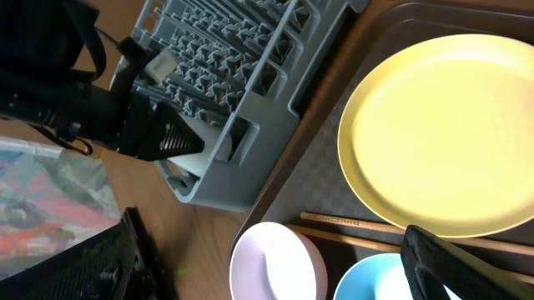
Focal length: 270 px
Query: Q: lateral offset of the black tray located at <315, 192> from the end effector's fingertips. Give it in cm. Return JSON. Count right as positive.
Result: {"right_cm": 6.1}
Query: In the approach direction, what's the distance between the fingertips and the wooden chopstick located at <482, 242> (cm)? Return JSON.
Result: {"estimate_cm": 9.4}
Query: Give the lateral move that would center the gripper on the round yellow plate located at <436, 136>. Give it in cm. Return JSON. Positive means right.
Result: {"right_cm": 16.3}
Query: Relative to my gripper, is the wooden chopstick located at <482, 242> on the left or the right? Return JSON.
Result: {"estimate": "right"}
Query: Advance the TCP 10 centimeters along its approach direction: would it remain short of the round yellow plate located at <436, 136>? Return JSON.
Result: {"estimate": true}
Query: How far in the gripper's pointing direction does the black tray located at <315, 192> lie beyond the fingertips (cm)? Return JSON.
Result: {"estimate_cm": 20.7}
